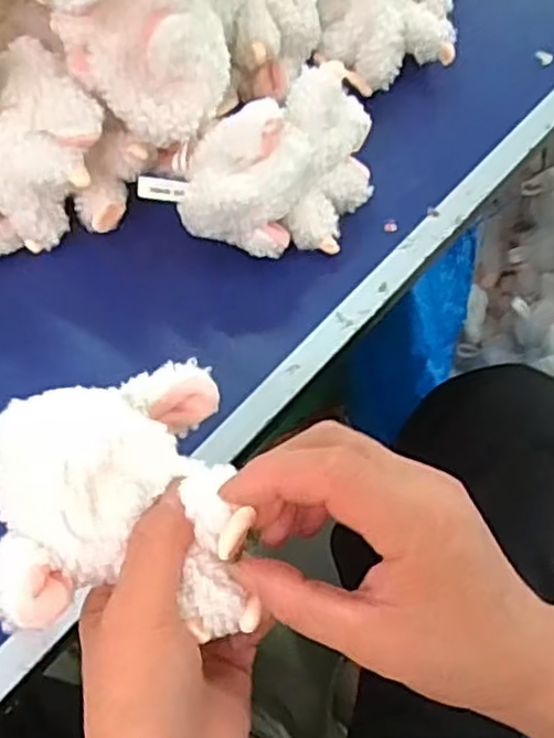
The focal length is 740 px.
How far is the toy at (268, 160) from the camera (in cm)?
43.6
